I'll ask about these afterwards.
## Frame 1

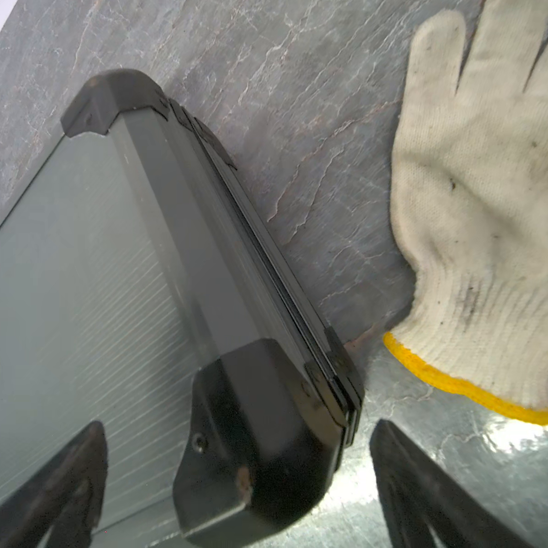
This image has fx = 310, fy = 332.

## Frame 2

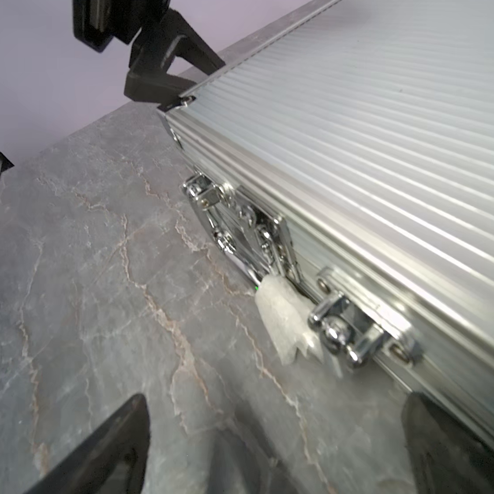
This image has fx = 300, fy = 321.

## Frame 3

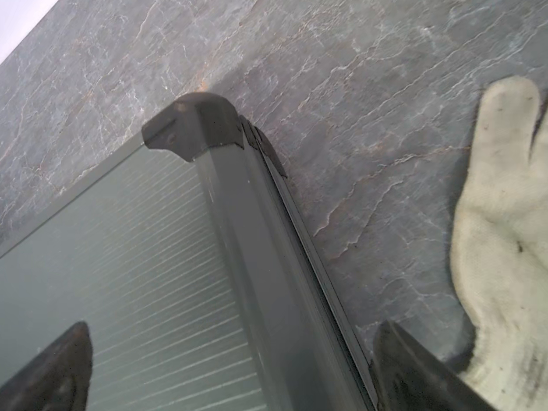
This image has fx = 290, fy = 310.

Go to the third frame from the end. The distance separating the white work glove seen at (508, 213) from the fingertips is 160 mm.
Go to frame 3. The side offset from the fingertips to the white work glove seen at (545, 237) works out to 164 mm right.
